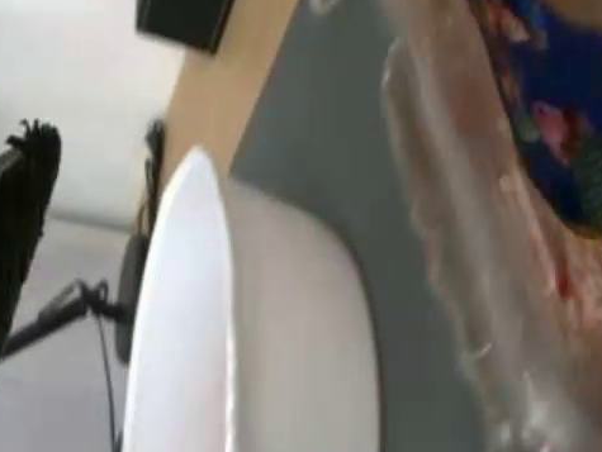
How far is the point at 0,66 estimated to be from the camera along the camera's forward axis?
0.872 meters

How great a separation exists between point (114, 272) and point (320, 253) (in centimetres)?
80.7

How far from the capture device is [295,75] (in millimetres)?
489

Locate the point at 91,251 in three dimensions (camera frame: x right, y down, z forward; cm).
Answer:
(-36.9, 3.2, 107.6)

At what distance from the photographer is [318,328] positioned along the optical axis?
323mm

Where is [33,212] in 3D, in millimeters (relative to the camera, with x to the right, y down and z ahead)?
(-49, -2, 111)

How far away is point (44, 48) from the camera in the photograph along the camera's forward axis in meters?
0.869

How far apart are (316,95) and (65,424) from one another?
75.8 cm

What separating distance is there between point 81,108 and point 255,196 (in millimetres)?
682

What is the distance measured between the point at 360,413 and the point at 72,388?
84.0cm

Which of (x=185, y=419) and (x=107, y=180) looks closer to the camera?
(x=185, y=419)

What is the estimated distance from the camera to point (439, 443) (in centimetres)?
29.3

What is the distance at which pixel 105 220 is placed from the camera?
111.7 centimetres

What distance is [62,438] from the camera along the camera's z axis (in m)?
1.003

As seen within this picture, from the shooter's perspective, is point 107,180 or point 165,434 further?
point 107,180

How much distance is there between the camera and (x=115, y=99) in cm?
95.0

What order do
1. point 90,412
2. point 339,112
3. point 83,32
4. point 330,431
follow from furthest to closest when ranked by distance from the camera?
1. point 90,412
2. point 83,32
3. point 339,112
4. point 330,431

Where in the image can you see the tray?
(521, 223)
